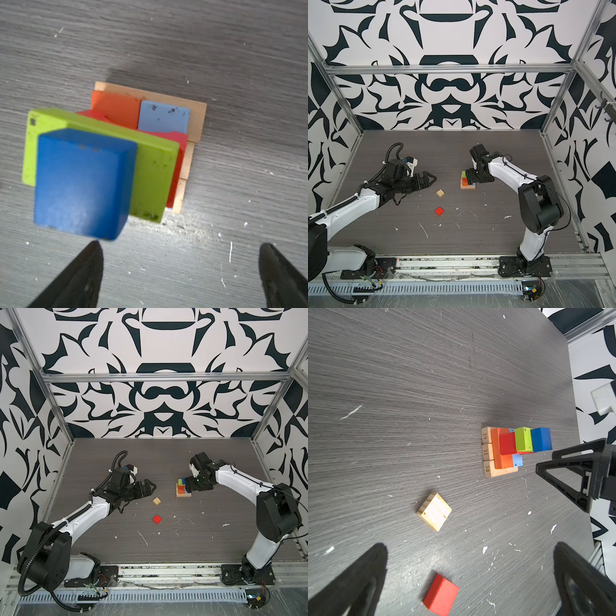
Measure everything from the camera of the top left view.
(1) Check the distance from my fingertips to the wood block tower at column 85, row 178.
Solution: About 5.4 cm straight-line.
